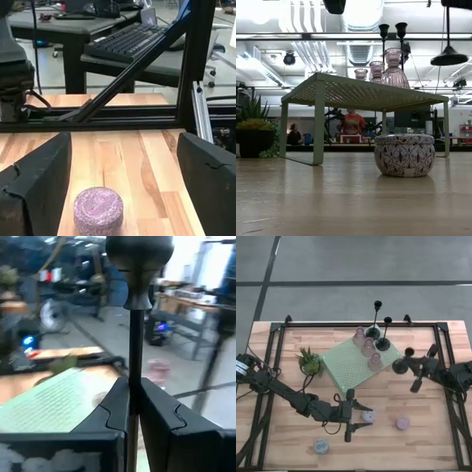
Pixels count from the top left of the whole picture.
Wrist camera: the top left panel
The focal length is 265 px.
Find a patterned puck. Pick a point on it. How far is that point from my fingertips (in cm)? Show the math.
Where the fingertips would meet: at (126, 143), depth ~ 11.0 cm
Patterned puck: at (99, 211), depth ~ 31.3 cm
Ahead = object depth - fingertip depth = 31.3 - 11.0 = 20.3 cm
Right of the fingertips ~ -1.3 cm
Down from the fingertips ~ 11.6 cm
Distance = sqrt(ahead**2 + right**2 + down**2) = sqrt(20.3**2 + (-1.3)**2 + 11.6**2) = 23.4 cm
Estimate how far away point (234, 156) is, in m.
0.082
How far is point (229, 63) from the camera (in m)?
3.365
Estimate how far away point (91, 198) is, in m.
0.328
